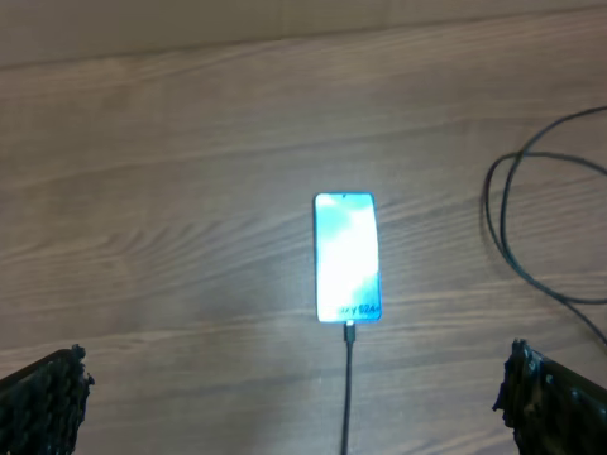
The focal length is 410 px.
### how far away is the spot at pixel (111, 359) from the spot at pixel (397, 201)
Give it in cm. Return JSON.
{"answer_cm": 39.7}

### Tell me the distance from the viewpoint to the spot at pixel (99, 127). Give it in cm. Return JSON.
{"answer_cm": 53.1}

### The spot at pixel (264, 43) — depth? Give it in cm. Return JSON.
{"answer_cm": 57.7}

### What's the 3D distance the spot at pixel (264, 43) to the spot at pixel (452, 260)? Give it in cm. Return JSON.
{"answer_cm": 38.9}

### How far does the camera sit from the spot at pixel (452, 260)? Give it in cm. Return JSON.
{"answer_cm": 52.0}

